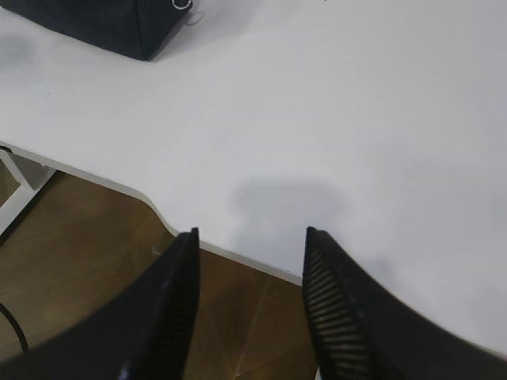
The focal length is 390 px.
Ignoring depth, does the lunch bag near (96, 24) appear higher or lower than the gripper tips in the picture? higher
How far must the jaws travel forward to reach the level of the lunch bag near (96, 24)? approximately 14.6 inches
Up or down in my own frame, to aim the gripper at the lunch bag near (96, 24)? up
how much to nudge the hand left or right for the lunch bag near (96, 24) left by 6.5 inches
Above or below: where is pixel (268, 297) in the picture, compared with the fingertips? below
